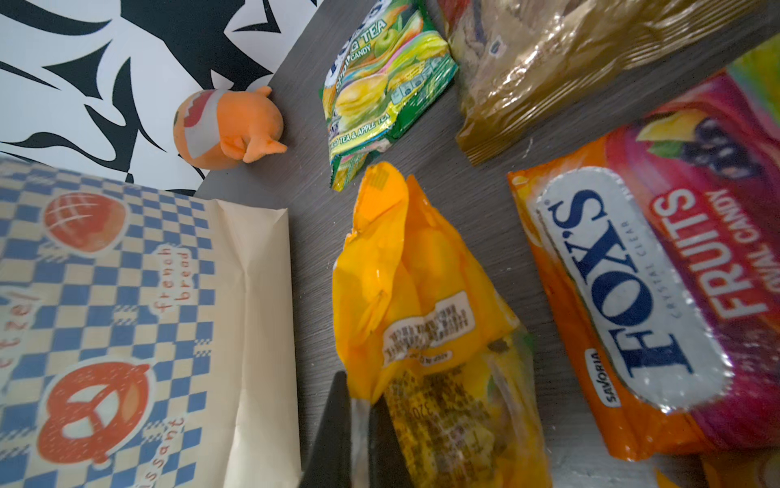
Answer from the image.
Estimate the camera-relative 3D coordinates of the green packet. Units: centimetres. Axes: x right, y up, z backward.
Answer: 1.5, 13.4, -22.1
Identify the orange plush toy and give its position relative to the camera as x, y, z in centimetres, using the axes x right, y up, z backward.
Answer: -18.8, 14.2, -34.8
